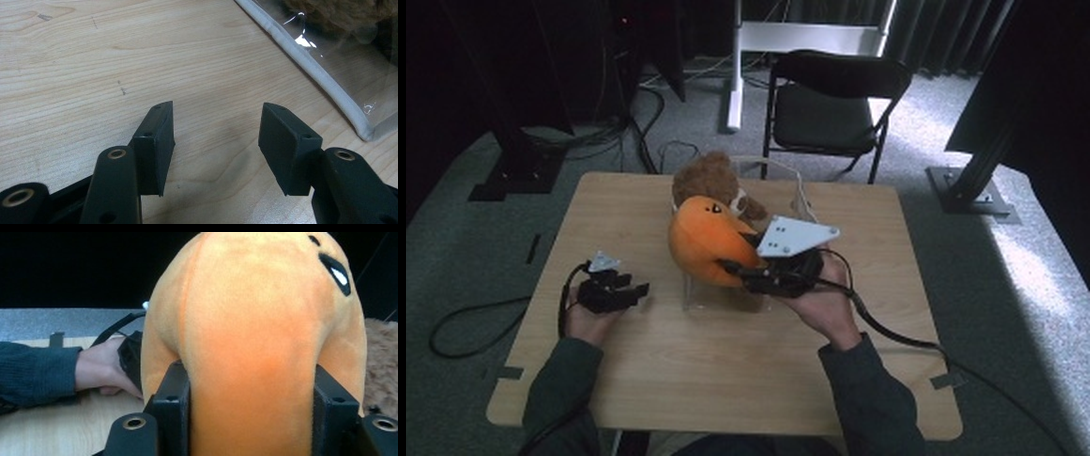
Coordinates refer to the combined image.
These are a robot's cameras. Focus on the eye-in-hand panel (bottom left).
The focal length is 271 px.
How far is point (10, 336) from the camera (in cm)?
125.0
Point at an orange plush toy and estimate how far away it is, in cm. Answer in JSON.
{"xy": [251, 343], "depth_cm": 7.9}
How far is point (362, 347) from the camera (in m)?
0.110
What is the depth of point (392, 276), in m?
1.184
